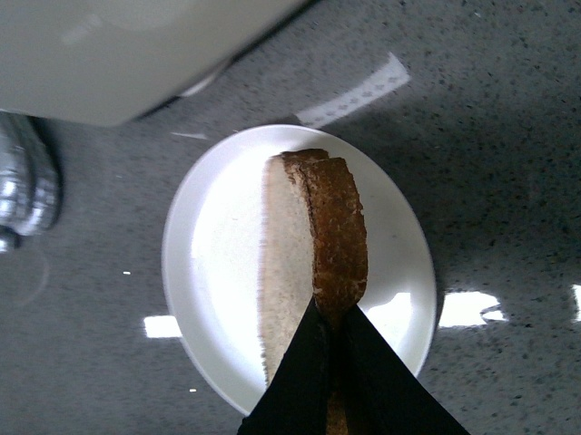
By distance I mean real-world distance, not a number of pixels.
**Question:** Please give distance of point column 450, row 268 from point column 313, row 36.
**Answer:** 14.9 centimeters.

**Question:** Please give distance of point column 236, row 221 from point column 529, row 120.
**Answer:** 17.2 centimeters.

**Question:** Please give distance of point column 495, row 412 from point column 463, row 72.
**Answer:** 16.6 centimeters.

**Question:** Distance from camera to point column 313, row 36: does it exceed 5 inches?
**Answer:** Yep.

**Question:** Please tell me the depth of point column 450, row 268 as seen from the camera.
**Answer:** 18.0 centimeters.

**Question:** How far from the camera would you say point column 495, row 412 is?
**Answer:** 17.6 centimeters.

